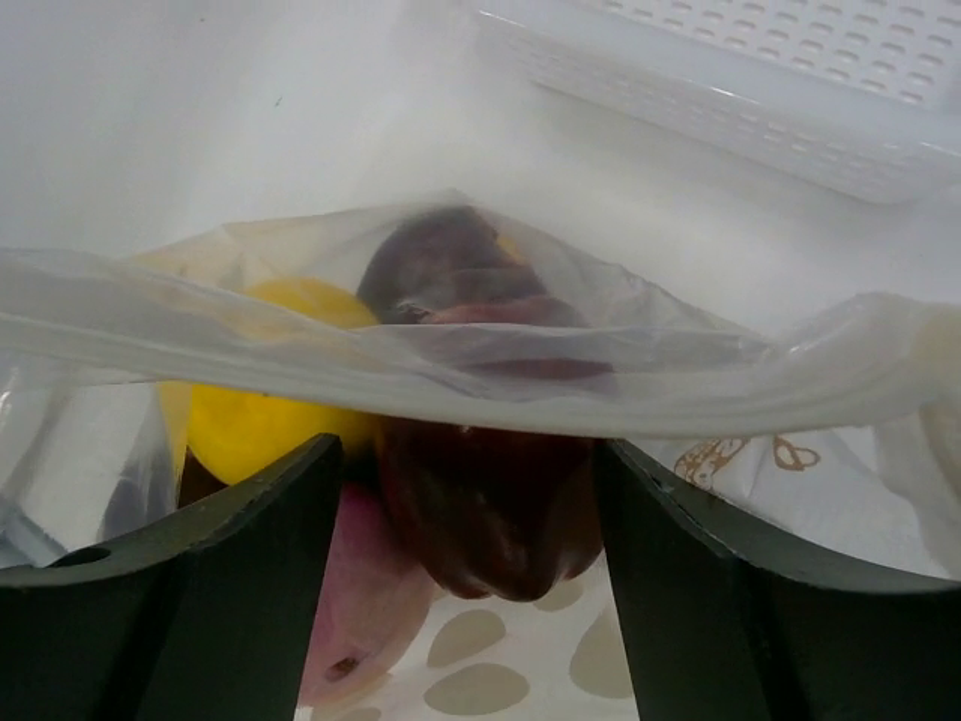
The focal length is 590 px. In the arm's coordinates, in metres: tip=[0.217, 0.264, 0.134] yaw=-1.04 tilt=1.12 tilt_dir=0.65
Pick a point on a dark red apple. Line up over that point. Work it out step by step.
Dark red apple: pixel (481, 518)
Where the gripper would land: (468, 446)
Error right in the image ≈ 0.003 m
Error up in the image ≈ -0.018 m
Image right, in the arm's axes = (cos(yaw), sin(yaw)) = (cos(-1.04), sin(-1.04)) = (0.506, -0.862)
Image up, in the arm's axes = (-sin(yaw), cos(yaw)) = (0.862, 0.506)
Move = error right · image right + error up · image up = 0.003 · (0.506, -0.862) + (-0.018) · (0.862, 0.506) = (-0.014, -0.012) m
New position = tip + move = (0.217, 0.264) + (-0.014, -0.012) = (0.203, 0.252) m
Distance to move = √((-0.014)² + (-0.012)²) = 0.018 m
Lined up before the move (within 0.02 m)? 0.018 < 0.02, so yes
